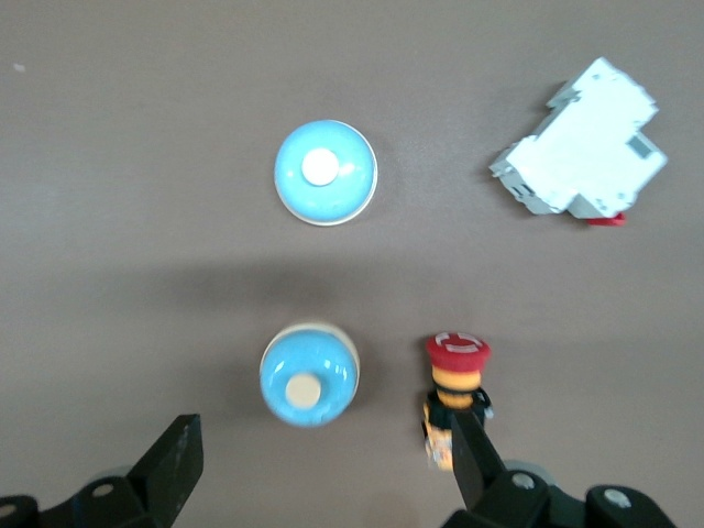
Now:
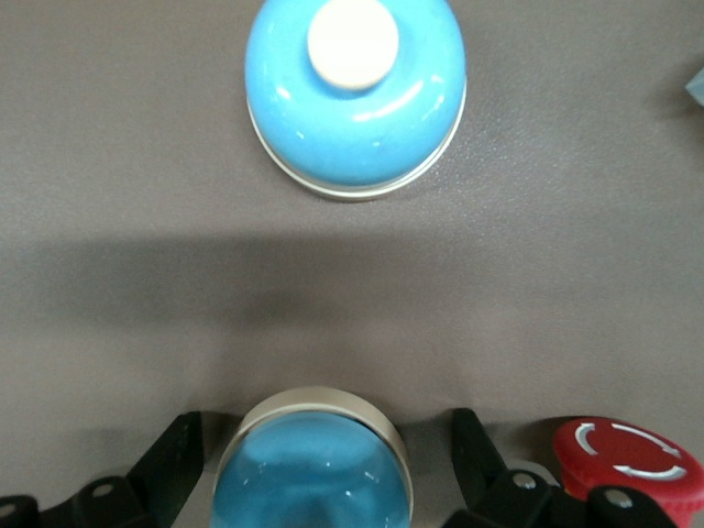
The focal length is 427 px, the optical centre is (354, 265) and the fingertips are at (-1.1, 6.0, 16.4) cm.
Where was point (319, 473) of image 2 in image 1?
[312, 357]
